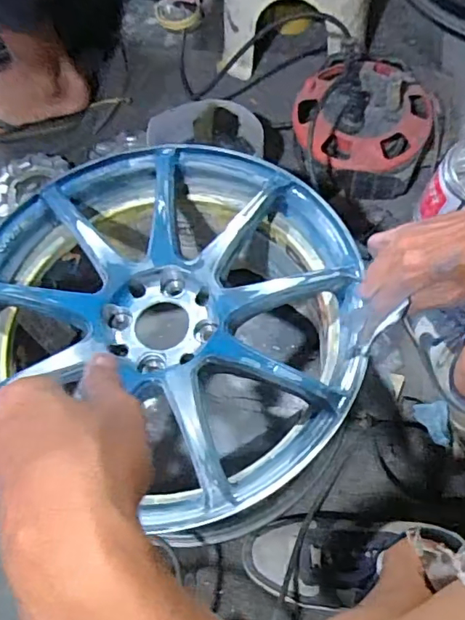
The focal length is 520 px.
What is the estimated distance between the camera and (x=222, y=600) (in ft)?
1.947

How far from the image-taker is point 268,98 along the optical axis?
90.8cm

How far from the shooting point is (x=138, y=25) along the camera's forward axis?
1001mm

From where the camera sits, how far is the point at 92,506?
6.69 inches

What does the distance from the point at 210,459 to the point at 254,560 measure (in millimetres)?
200

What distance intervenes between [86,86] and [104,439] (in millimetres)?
830

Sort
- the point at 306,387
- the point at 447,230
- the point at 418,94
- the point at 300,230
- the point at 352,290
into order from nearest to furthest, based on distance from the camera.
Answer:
the point at 447,230
the point at 306,387
the point at 352,290
the point at 300,230
the point at 418,94

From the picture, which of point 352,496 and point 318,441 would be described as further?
point 352,496

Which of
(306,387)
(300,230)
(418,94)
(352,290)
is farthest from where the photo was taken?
(418,94)

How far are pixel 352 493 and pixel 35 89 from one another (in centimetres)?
77.3

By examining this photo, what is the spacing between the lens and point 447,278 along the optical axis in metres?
0.425

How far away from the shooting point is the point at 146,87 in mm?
942

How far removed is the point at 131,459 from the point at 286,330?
541 mm

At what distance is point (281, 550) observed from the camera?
562mm

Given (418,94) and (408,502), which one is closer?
(408,502)

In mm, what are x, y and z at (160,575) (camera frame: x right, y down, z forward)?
(-24, 88, 163)

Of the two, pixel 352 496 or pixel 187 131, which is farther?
pixel 187 131

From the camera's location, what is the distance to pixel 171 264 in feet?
1.911

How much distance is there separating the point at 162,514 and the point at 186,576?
0.216 metres

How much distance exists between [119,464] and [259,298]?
0.358 meters

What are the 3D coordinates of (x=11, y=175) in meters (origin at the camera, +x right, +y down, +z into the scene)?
(-0.348, -0.207, 0.872)

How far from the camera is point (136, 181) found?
0.651 m

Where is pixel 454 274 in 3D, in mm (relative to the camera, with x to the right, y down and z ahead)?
(182, -27, 420)
